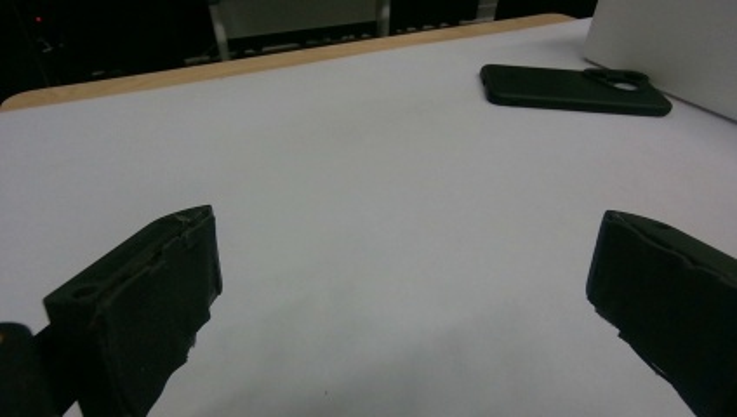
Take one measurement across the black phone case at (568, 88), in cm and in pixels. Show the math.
Physical size ≈ 16.3 cm
Edge pixels: (484, 82), (661, 95)
Apparent size = √((661 − 484)² + (95 − 82)²) = 177 px
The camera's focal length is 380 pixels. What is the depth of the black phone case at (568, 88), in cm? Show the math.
Depth = focal length × physical size / apparent size = 380 × 16.3 / 177 = 35.0 cm
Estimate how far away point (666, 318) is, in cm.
6.9
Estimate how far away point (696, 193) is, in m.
0.255
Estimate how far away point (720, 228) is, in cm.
23.1
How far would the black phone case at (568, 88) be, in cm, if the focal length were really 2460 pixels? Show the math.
Depth = focal length × physical size / apparent size = 2460 × 16.3 / 177 = 226.5 cm
